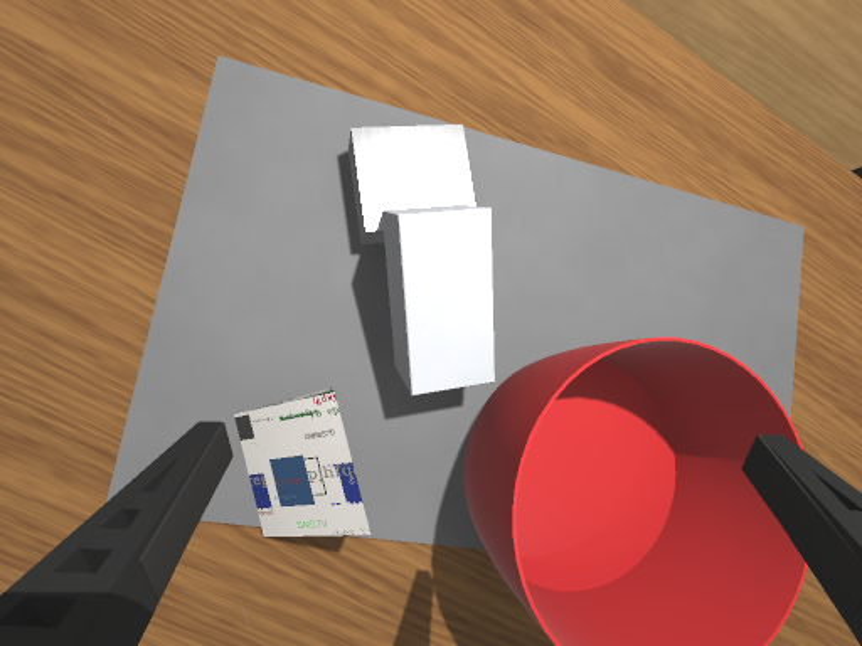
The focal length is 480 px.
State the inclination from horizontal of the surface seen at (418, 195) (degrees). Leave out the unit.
0
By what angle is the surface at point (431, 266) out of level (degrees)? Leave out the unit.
21
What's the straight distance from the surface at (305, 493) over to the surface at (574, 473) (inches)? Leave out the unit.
6.0
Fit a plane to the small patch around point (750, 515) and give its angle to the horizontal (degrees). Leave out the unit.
88
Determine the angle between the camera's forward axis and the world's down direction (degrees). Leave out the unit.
14
